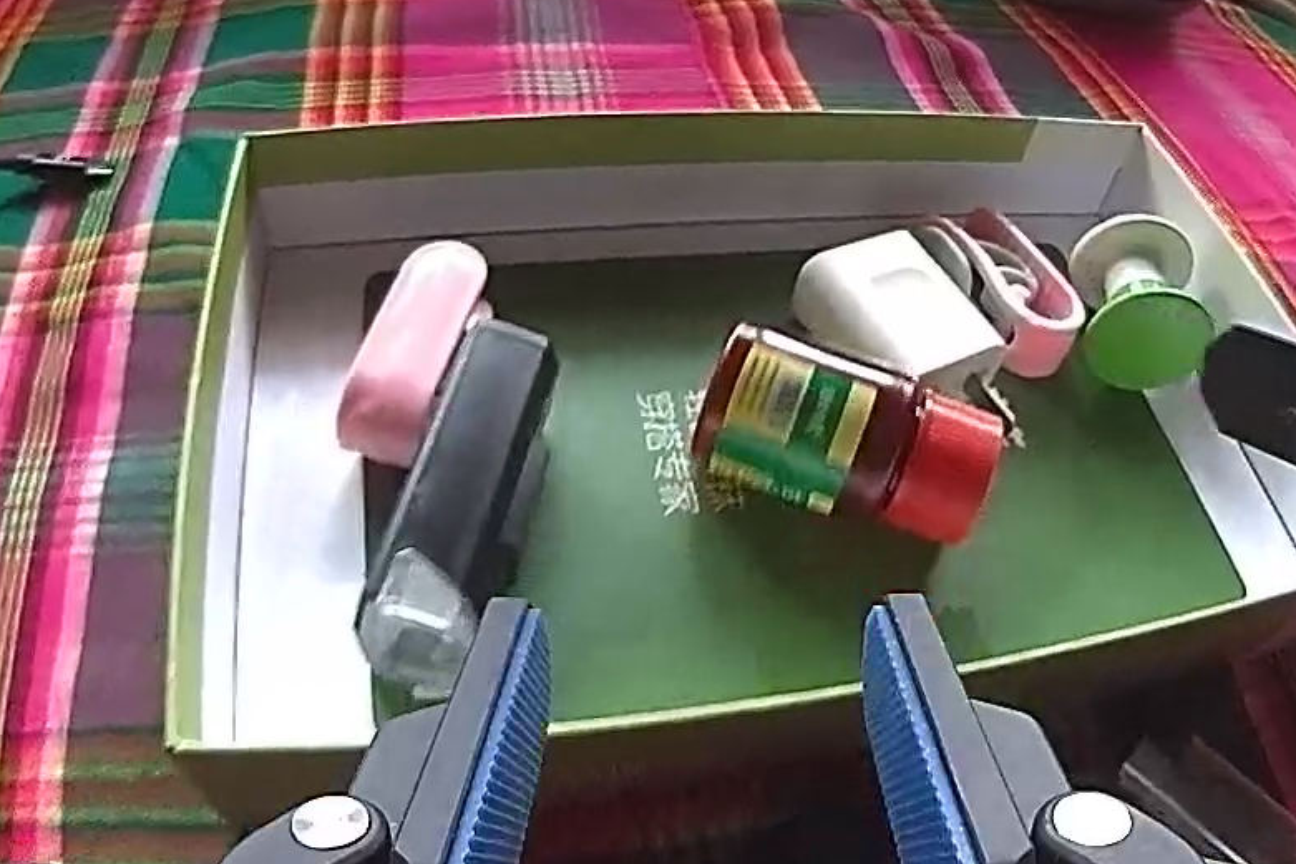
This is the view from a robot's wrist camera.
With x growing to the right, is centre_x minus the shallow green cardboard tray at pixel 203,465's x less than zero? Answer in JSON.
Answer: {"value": "no"}
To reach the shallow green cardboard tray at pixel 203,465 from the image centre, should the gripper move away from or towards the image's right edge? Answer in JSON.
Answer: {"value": "away from"}
